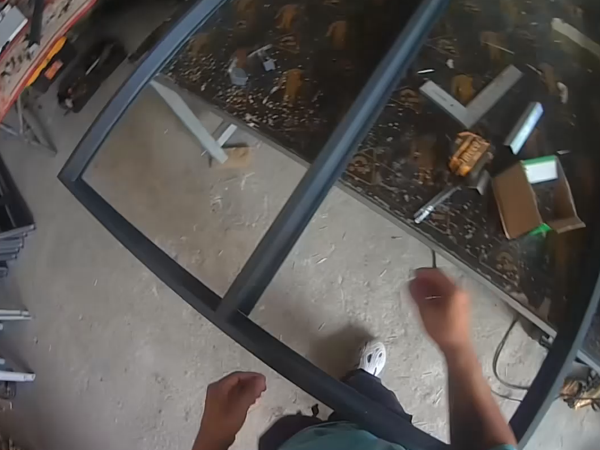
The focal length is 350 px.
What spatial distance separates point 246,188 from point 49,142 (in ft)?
4.826

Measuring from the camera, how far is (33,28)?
3.736ft

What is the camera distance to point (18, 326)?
152.7 centimetres

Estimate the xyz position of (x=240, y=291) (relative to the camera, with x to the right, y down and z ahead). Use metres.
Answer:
(-0.102, 0.114, 0.591)

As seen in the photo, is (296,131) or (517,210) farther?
(296,131)

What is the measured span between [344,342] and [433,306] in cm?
92.1

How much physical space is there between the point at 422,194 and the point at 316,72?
0.356 meters

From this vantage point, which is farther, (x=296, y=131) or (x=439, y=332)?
(x=296, y=131)

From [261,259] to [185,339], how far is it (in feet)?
3.232

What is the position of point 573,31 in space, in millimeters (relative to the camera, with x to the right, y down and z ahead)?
(773, -531, 633)

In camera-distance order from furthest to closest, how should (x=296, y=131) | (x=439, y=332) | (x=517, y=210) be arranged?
(x=296, y=131)
(x=517, y=210)
(x=439, y=332)

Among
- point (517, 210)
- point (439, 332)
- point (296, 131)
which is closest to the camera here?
point (439, 332)

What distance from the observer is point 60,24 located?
4.210 ft

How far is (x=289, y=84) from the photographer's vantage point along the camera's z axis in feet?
2.386

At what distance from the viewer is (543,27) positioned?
649mm

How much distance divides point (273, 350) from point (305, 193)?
10.75 inches

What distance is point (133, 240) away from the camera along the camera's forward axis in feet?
2.167

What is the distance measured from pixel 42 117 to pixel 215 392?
2.500 m

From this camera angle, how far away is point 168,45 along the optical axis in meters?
0.826

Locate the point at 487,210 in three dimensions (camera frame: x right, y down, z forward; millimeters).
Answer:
(346, -26, 579)

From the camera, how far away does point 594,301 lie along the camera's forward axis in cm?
45.1

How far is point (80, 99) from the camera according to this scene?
1.800 meters
